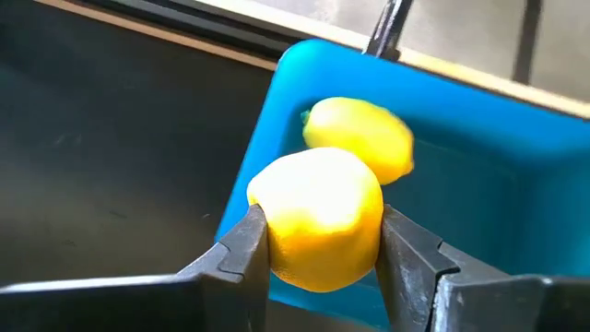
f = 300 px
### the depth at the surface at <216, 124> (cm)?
approx. 21.3 cm

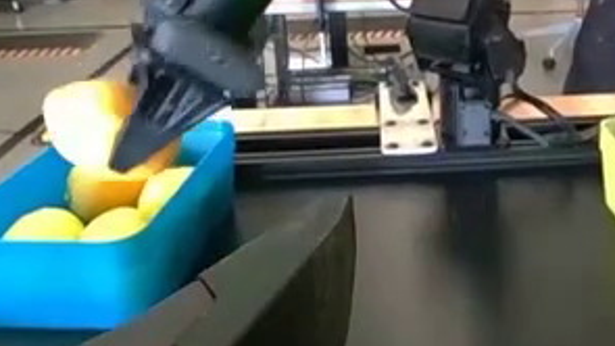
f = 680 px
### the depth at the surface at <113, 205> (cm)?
approx. 51.9 cm

